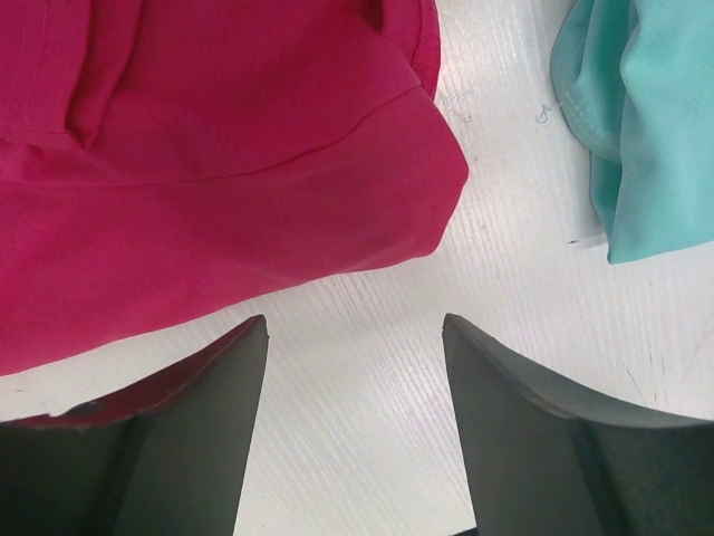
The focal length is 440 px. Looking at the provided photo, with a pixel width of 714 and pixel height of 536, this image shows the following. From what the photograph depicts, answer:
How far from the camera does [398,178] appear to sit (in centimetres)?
16.7

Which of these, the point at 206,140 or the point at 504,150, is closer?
the point at 206,140

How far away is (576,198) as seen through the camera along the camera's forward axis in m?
0.207

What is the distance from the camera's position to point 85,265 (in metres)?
0.184

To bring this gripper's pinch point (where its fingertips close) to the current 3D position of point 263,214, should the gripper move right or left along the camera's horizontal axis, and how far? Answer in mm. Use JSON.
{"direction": "left", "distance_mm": 38}

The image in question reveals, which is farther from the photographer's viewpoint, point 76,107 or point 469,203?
point 469,203

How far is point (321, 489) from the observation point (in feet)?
0.887

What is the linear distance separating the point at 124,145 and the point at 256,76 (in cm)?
5.6

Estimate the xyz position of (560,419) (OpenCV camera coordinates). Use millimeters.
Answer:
(31, 22, 66)

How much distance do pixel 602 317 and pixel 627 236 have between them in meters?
0.064

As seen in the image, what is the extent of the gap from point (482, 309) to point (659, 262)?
0.095m

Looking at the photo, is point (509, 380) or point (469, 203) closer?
point (509, 380)

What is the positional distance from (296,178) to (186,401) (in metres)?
0.108

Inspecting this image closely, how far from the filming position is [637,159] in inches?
6.57

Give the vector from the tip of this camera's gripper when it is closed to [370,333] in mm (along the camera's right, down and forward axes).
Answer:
(8, 13, 79)

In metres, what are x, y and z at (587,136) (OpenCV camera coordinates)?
(0.098, -0.059, 0.185)

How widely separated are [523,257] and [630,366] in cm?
10.4

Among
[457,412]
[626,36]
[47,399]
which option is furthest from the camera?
[47,399]

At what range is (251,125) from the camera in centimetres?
17.1

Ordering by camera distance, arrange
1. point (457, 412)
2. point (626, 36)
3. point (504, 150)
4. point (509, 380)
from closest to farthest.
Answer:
point (509, 380)
point (457, 412)
point (626, 36)
point (504, 150)

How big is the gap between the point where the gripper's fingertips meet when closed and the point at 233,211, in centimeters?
7.4

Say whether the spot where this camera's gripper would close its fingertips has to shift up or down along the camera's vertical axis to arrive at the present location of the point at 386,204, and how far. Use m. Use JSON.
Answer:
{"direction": "up", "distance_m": 0.044}

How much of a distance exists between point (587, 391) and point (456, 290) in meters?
0.138

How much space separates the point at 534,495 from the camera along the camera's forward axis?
0.075m

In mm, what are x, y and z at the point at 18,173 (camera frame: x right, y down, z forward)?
(-130, -38, 165)

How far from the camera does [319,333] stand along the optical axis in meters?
0.226

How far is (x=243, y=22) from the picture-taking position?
0.519ft
